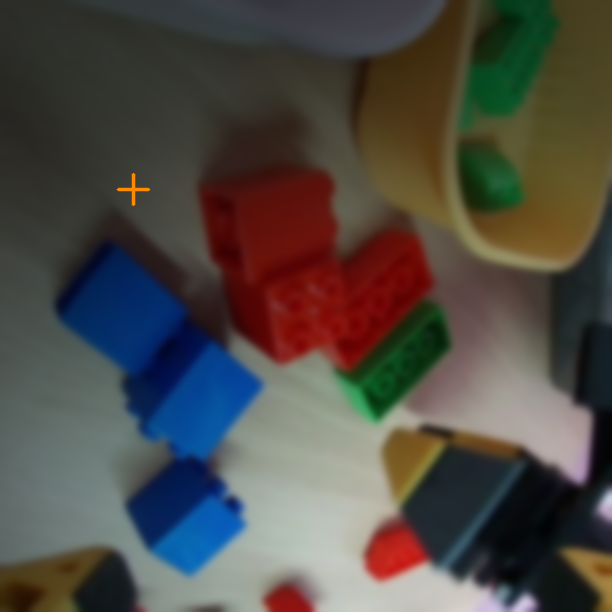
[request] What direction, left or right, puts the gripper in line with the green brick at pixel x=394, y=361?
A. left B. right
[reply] B
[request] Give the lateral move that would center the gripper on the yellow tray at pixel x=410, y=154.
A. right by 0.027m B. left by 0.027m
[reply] A
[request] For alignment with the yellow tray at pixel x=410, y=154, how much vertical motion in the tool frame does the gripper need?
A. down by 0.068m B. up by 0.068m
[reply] B
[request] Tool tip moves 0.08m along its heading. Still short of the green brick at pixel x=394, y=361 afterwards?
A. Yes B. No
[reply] A
